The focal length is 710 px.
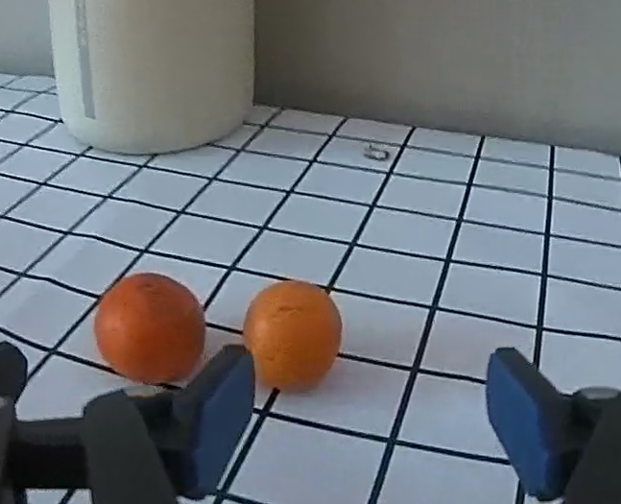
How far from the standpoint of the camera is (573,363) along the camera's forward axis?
27.6 cm

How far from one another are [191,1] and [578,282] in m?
0.261

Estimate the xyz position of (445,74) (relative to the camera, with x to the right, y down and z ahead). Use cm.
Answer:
(9.1, -12.0, 46.9)

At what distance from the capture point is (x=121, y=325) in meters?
0.256

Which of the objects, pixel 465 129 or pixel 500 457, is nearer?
pixel 500 457

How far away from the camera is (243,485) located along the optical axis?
229mm

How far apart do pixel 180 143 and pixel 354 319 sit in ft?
0.616

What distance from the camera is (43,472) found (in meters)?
0.087

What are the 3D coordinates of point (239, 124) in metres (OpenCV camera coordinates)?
(-0.047, -0.082, 0.460)

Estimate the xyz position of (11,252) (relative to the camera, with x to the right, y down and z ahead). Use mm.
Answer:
(-152, 3, 341)

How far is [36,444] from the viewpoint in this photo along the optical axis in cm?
8.5

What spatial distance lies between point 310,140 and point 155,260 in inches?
6.13

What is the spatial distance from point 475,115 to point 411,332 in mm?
231

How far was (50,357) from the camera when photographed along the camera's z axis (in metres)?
0.279

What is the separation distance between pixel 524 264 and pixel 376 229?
0.077 m

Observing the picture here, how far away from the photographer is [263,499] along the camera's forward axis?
225mm

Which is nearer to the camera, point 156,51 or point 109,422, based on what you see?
point 109,422

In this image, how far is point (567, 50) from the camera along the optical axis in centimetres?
43.3

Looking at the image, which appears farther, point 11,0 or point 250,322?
point 11,0

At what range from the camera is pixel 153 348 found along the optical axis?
25.5cm

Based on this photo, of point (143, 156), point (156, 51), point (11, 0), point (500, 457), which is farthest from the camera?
point (11, 0)

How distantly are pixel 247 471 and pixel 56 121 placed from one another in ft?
1.095

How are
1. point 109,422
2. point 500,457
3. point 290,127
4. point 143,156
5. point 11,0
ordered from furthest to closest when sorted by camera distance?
point 11,0
point 290,127
point 143,156
point 500,457
point 109,422
